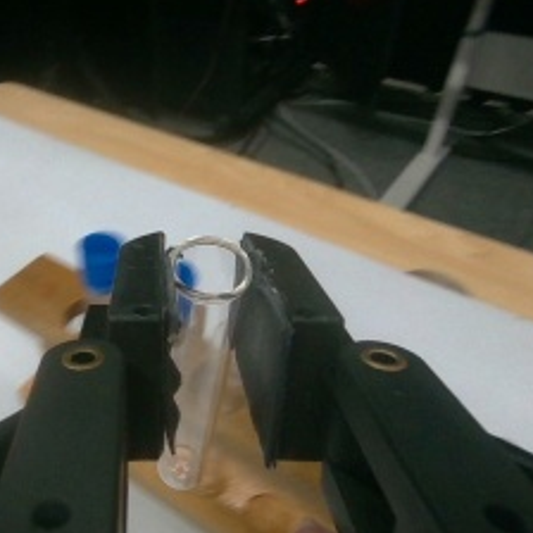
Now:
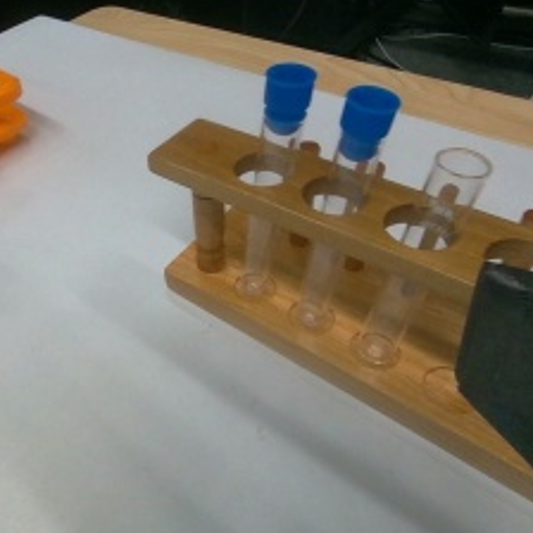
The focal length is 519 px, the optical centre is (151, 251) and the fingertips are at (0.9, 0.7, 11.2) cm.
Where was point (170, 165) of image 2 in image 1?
[6, 307]
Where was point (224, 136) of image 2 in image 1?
[61, 279]
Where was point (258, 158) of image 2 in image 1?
[85, 305]
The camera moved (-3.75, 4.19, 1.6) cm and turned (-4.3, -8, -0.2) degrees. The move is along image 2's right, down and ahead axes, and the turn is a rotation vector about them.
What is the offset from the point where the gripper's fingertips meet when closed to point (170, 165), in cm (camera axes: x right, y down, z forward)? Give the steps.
Same point in image 1: (6, 307)
Lens distortion: small
Without the rotation = (6, 307) rotated by (4.3, 8, 0.2) degrees = (82, 266)
Parallax in y = 266 − 165 = 101 px
Pixels from centre = 266 − 251 = 15 px
Depth = (focal length × move down − pixels from centre × move ahead) / parallax = (519 × 4.19 − 15 × 1.6) / 101 = (2174.61 − 24) / 101 = 2150.61 / 101 = 21.3 cm
Right of the camera = (x − centre x) × depth / focal length = (170 − 151) × 21.3 / 519 = 0.8 cm
Down from the camera = (y − centre y) × depth / focal length = (165 − 251) × 21.3 / 519 = -3.5 cm
From the fingertips = (right, down, depth) − fingertips = (0.8, -3.5, 21.3) − (0.9, 0.7, 11.2) = (-0.1, -4.2, 10.1) cm
Is that point where the fingertips would close? no
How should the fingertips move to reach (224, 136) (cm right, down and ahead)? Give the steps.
Same point in image 1: (61, 279)
Lens distortion: small
Without the rotation = (61, 279) rotated by (4.3, 8, 0.2) degrees = (134, 240)
Parallax in y = 240 − 136 = 104 px
Pixels from centre = 240 − 251 = -11 px
Depth = (focal length × move down − pixels from centre × move ahead) / parallax = (519 × 4.19 − (-11) × 1.6) / 104 = (2174.61 − (-17.6)) / 104 = 2192.21 / 104 = 21.1 cm
Right of the camera = (x − centre x) × depth / focal length = (224 − 151) × 21.1 / 519 = 3.0 cm
Down from the camera = (y − centre y) × depth / focal length = (136 − 251) × 21.1 / 519 = -4.7 cm
From the fingertips = (right, down, depth) − fingertips = (3.0, -4.7, 21.1) − (0.9, 0.7, 11.2) = (2.1, -5.4, 9.9) cm
Is that point where the fingertips would close? no
